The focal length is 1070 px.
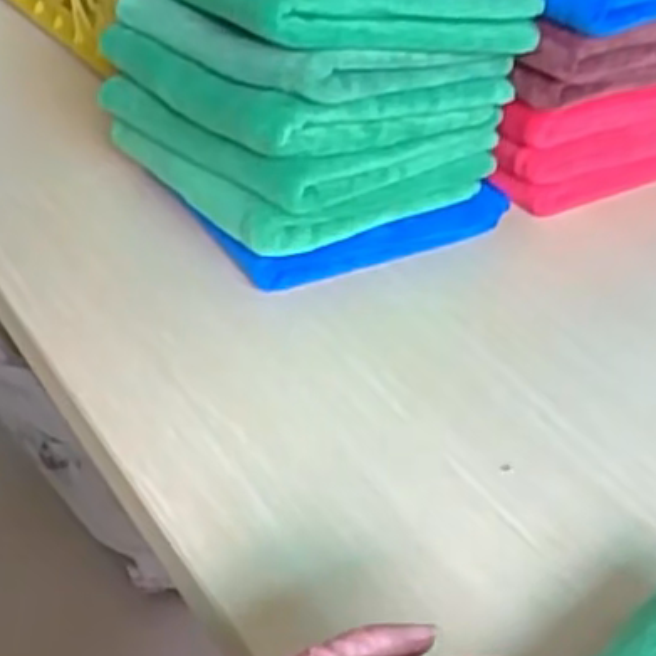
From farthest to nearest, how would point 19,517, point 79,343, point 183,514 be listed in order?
point 19,517, point 79,343, point 183,514

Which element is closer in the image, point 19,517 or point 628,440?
point 628,440

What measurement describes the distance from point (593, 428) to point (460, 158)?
193 millimetres

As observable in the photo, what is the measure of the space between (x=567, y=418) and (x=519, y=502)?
0.071 m

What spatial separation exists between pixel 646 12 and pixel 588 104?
6.6cm

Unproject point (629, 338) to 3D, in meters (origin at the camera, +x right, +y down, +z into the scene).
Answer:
(0.165, 0.006, 0.591)

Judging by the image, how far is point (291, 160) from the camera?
552 mm

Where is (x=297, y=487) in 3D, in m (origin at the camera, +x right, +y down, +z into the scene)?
(-0.013, 0.071, 0.472)

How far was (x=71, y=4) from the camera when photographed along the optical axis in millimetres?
874

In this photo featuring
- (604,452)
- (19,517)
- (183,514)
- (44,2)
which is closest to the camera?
(183,514)

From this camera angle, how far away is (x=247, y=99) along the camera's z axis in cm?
55.8

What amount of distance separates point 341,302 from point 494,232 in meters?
0.124

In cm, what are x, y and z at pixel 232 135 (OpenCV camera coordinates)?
(-5.0, -10.0, 56.7)

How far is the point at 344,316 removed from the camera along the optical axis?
59.7cm

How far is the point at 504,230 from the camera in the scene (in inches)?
26.91

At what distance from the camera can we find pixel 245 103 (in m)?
0.558

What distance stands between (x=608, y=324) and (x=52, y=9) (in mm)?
551

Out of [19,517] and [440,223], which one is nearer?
[440,223]

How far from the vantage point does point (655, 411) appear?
54.1 centimetres

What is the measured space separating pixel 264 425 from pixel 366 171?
6.37 inches

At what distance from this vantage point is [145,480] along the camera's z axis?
1.554 feet

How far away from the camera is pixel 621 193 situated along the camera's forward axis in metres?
0.747

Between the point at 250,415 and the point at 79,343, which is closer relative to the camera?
the point at 250,415
